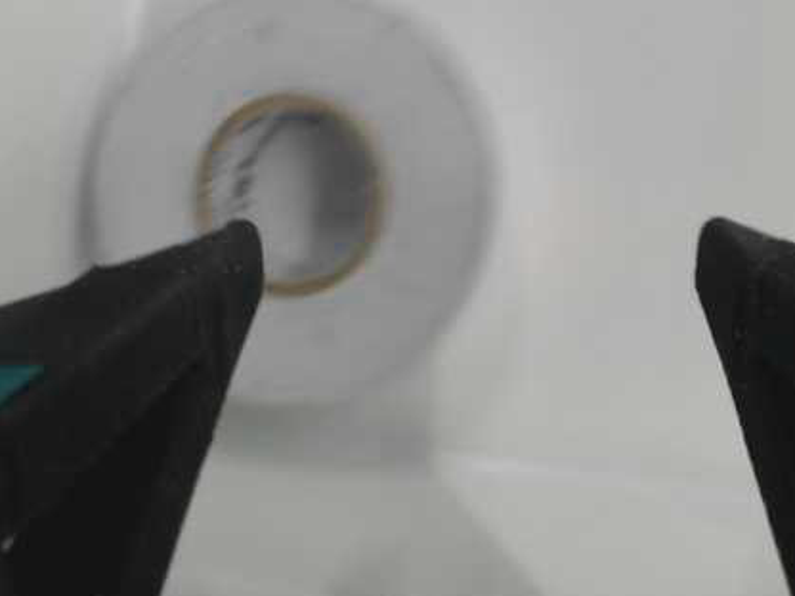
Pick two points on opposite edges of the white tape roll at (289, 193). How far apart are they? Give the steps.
Real size ≈ 7.2 cm
Edges: (155, 46), (445, 323)
Size in pixels = √((445 - 155)² + (323 - 46)²) = 401 px
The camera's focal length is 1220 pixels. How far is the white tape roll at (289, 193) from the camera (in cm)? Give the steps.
Depth = focal length · real size / size in pixels = 1220 · 7.2 / 401 = 21.9 cm
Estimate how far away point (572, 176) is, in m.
0.227
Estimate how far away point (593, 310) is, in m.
0.227
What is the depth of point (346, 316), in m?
0.217
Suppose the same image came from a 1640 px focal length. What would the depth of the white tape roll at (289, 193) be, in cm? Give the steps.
Depth = focal length · real size / size in pixels = 1640 · 7.2 / 401 = 29.4 cm
